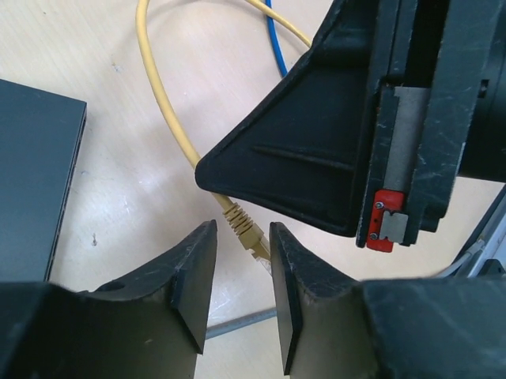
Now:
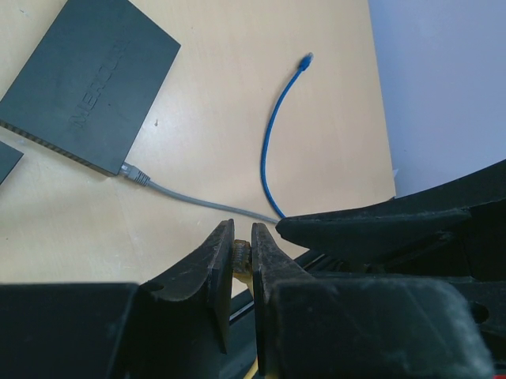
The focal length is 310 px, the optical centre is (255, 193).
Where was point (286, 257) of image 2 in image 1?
on the gripper
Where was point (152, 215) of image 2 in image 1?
out of view
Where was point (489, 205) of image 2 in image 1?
moved
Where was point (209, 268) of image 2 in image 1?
on the gripper
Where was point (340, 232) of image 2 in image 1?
moved
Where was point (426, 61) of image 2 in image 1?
out of view
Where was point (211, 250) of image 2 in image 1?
on the gripper
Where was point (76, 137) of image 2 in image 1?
out of view
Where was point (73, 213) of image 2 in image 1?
out of view
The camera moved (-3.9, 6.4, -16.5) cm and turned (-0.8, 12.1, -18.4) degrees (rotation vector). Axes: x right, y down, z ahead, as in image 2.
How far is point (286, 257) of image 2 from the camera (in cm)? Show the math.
Match in image 1: it moves with the camera, so can't triangulate
Depth ~ 9.7 cm
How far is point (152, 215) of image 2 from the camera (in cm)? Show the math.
Match in image 1: out of view, so can't triangulate
Depth ~ 33.0 cm
